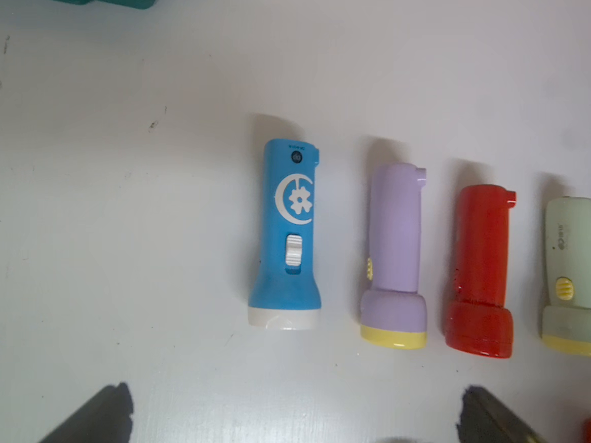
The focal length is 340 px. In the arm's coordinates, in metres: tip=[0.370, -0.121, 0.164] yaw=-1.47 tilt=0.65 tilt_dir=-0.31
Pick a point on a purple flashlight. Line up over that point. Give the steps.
Purple flashlight: at (392, 305)
Going straight down, the gripper lands at: (233, 316)
Offset right in the image ≈ 0.102 m
Offset up in the image ≈ 0.009 m
Image right, in the arm's axes = (cos(yaw), sin(yaw)) = (cos(-1.47), sin(-1.47)) = (0.101, -0.995)
Image up, in the arm's axes = (-sin(yaw), cos(yaw)) = (0.995, 0.101)
Move = offset right × image right + offset up × image up = 0.102 × (0.101, -0.995) + 0.009 × (0.995, 0.101) = (0.019, -0.101) m
Target = tip + move = (0.370, -0.121) + (0.019, -0.101) = (0.389, -0.222) m
Distance to move = √(0.019² + (-0.101)²) = 0.103 m
Lined up before moving (within 0.02 m)? 0.103 ≥ 0.02, so no
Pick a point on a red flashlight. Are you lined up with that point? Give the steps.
Red flashlight: at (480, 319)
Going straight down, the gripper lands at: (233, 316)
Offset right in the image ≈ 0.176 m
Offset up in the image ≈ -0.004 m
Image right, in the arm's axes = (cos(yaw), sin(yaw)) = (cos(-1.47), sin(-1.47)) = (0.101, -0.995)
Image up, in the arm's axes = (-sin(yaw), cos(yaw)) = (0.995, 0.101)
Move = offset right × image right + offset up × image up = 0.176 × (0.101, -0.995) + (-0.004) × (0.995, 0.101) = (0.014, -0.176) m
Target = tip + move = (0.370, -0.121) + (0.014, -0.176) = (0.384, -0.297) m
Distance to move = √(0.014² + (-0.176)²) = 0.177 m
Lined up (within 0.02 m)? 0.177 ≥ 0.02, so no
